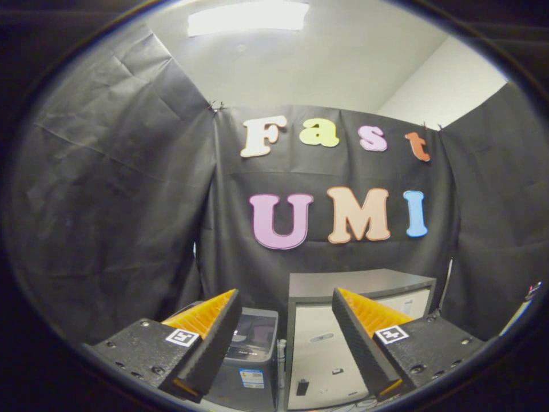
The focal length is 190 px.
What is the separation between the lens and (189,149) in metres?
0.770

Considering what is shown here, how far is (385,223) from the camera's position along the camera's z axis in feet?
2.329

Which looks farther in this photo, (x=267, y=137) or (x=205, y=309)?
(x=267, y=137)

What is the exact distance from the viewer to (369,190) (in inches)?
30.04

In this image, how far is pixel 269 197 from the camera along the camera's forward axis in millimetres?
804

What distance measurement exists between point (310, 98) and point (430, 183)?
1.736 meters

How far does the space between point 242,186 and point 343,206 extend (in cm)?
45.0

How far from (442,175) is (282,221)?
99.5 cm

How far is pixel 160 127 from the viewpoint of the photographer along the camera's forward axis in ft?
1.883

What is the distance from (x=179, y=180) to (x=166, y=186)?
84 millimetres

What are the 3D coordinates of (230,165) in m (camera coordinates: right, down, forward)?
(-0.213, -0.223, 0.860)

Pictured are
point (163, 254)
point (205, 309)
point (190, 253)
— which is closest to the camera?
point (205, 309)

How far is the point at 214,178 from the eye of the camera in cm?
84.6

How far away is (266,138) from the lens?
0.904 meters

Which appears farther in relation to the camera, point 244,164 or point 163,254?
point 244,164

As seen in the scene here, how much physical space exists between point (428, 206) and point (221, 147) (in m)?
1.124

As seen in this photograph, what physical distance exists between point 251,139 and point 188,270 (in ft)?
2.525

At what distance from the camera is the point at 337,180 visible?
31.28 inches

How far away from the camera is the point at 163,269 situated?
56.7 centimetres

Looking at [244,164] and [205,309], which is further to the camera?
[244,164]

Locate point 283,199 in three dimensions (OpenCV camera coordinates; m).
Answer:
(0.039, -0.032, 0.794)

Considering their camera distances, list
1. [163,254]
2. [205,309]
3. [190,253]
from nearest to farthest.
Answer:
[205,309]
[163,254]
[190,253]

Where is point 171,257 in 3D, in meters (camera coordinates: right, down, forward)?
(-0.403, 0.221, 0.621)
